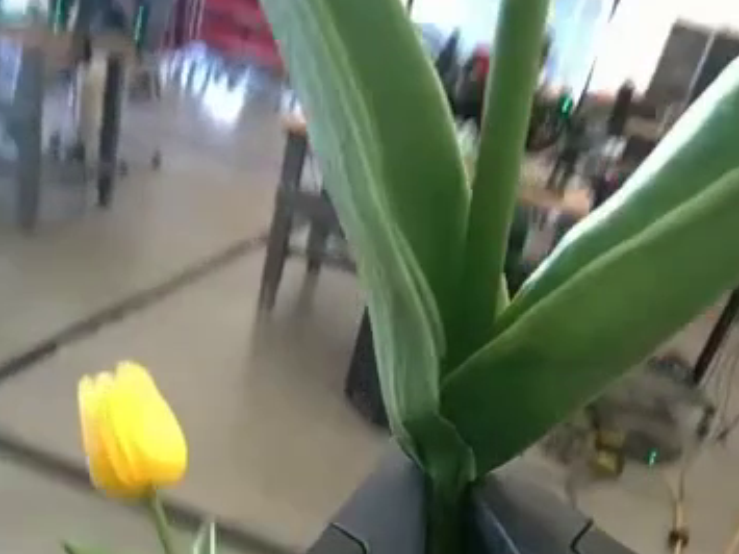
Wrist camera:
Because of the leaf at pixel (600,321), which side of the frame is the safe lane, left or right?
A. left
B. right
A. left
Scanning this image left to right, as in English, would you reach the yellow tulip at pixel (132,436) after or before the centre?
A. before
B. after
A. before
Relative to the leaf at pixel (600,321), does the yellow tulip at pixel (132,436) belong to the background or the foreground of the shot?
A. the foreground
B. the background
B. the background
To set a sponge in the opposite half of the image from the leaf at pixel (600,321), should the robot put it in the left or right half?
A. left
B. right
A. left
